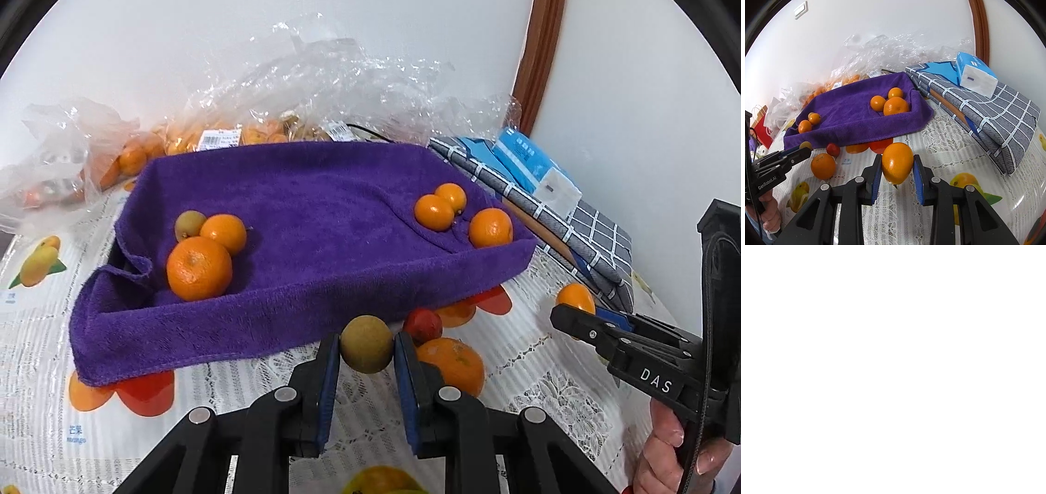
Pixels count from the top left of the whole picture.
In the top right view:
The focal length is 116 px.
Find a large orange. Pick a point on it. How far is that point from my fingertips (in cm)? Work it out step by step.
Where the fingertips would meet: at (898, 160), depth ≈ 12.9 cm
Large orange: at (897, 162), depth ≈ 9.8 cm
Ahead = object depth - fingertip depth = 9.8 - 12.9 = -3.1 cm
Right of the fingertips ≈ -0.2 cm
Down from the fingertips ≈ -0.7 cm
Distance = √(ahead² + right² + down²) = √((-3.1)² + (-0.2)² + (-0.7)²) = 3.2 cm
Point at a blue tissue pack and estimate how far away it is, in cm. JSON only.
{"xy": [974, 75], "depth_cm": 18.3}
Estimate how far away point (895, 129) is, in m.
0.172
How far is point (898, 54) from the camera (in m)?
0.377
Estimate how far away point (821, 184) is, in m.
0.136
